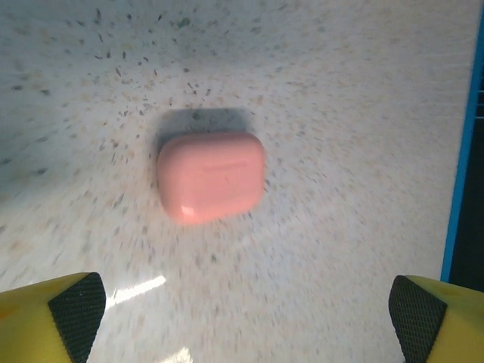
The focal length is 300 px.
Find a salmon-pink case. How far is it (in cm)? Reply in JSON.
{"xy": [210, 173], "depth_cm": 14.0}
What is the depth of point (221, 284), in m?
0.185
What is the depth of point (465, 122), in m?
0.397
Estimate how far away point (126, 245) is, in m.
0.144
